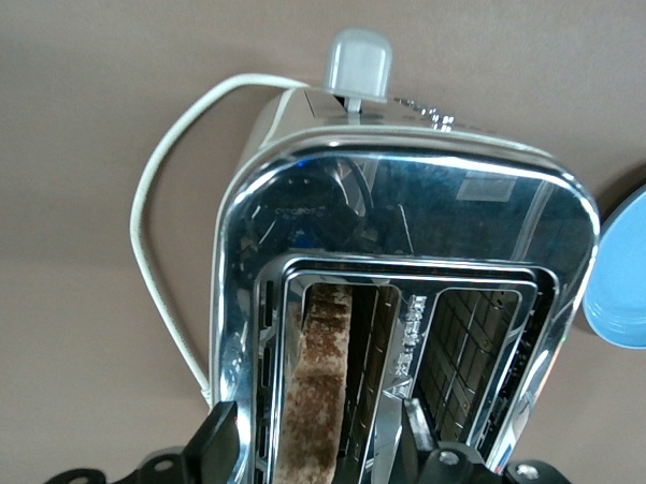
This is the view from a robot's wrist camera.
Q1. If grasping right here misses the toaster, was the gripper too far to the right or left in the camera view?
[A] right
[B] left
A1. B

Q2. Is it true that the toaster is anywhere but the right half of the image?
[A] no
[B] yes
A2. A

